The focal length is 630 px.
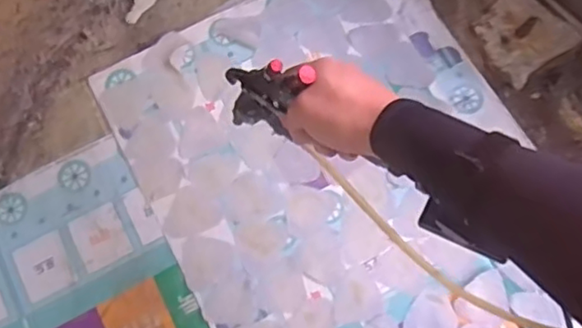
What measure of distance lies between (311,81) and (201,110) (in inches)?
11.44

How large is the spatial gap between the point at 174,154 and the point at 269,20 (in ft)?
0.666

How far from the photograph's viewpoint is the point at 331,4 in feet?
2.534

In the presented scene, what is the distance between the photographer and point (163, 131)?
73.5 centimetres

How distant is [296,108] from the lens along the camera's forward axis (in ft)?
1.579

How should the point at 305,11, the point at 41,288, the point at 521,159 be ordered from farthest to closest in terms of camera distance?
the point at 305,11 > the point at 41,288 > the point at 521,159

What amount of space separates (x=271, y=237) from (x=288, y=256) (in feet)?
0.094

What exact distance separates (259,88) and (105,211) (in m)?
0.286

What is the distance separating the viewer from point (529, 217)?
406mm

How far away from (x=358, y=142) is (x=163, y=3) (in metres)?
0.419

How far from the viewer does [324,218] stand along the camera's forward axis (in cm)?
71.7

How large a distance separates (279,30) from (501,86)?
274 millimetres

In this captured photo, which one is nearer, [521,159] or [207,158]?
[521,159]

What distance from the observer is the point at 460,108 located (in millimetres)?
761

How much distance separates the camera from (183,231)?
2.341 ft

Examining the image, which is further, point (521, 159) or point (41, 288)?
point (41, 288)

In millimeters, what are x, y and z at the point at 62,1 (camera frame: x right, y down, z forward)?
(-268, -191, 702)

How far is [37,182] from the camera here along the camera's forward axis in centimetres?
71.7

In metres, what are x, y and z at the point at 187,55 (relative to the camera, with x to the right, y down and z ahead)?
(-0.127, -0.133, 0.745)

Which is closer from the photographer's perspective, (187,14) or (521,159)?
(521,159)

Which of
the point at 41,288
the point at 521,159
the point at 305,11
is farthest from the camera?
the point at 305,11

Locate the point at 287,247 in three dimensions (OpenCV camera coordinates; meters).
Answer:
(-0.006, 0.091, 0.706)

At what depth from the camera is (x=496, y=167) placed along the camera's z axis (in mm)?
408
